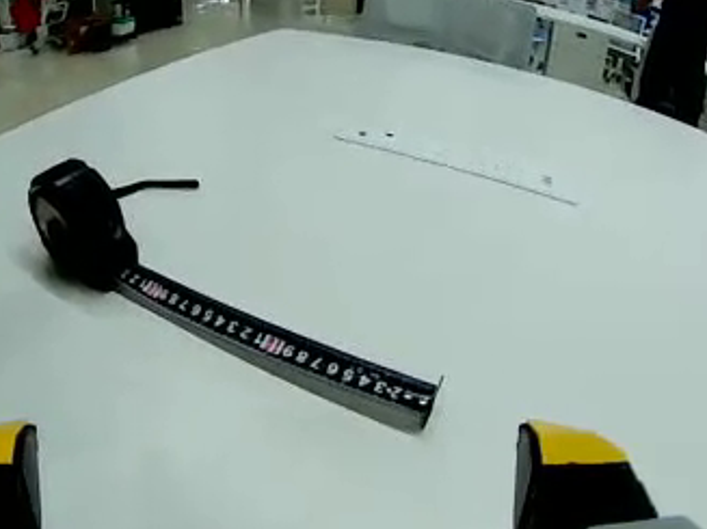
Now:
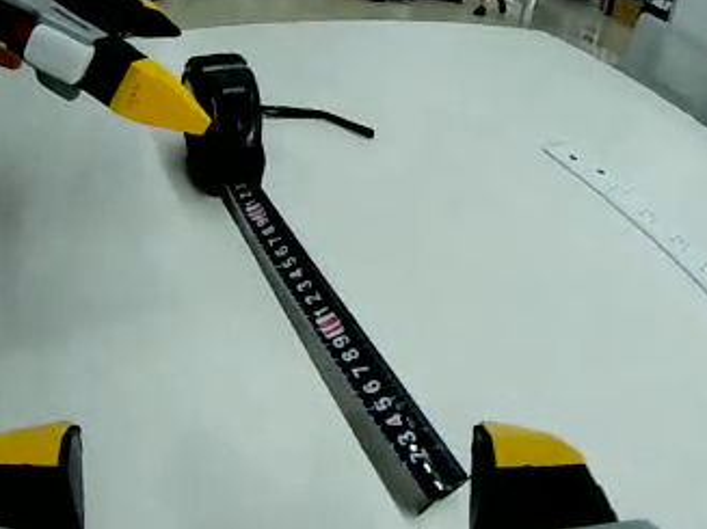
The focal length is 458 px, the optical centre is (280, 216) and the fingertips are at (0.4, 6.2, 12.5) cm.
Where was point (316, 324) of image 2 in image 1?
[262, 349]
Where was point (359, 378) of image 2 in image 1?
[320, 368]
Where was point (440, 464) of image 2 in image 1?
[415, 389]
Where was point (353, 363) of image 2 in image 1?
[308, 361]
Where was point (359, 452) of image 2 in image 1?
[347, 413]
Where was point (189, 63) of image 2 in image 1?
[35, 182]
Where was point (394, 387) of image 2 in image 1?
[348, 360]
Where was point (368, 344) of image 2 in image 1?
[310, 342]
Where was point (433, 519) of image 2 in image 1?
[432, 426]
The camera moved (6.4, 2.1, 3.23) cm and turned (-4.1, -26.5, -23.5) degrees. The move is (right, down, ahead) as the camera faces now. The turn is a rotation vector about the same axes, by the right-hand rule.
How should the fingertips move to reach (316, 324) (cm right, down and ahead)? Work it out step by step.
Same point in image 1: (262, 349)
Lens distortion: small
With the camera's turn undone = (262, 349) rotated by (4.1, 26.5, 23.5) degrees = (428, 348)
Disparity in x = 428 - 316 = 112 px
Pixels from centre = 428 - 280 = 148 px
Depth = (focal length · move right - pixels from centre · move ahead) / disparity = (458 · 6.4 - 148 · 3.23) / 112 = (2931.2 - 478.04) / 112 = 2453.16 / 112 = 21.9 cm
Right of the camera ≈ 1.8 cm
Down from the camera ≈ 5.3 cm
Offset = (right, down, depth) - fingertips = (1.8, 5.3, 21.9) - (0.4, 6.2, 12.5) = (1.4, -0.9, 9.4) cm
Would closing now pinch that exact spot? no
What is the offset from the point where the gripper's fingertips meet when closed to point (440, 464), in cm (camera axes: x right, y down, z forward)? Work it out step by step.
Same point in image 1: (415, 389)
Lens distortion: too large to triangulate
Estimated depth ≈ 16.2 cm
Right of the camera ≈ 6.7 cm
Down from the camera ≈ 10.4 cm
Offset = (right, down, depth) - fingertips = (6.7, 10.4, 16.2) - (0.4, 6.2, 12.5) = (6.3, 4.2, 3.7) cm
Would closing now pinch that exact spot? no
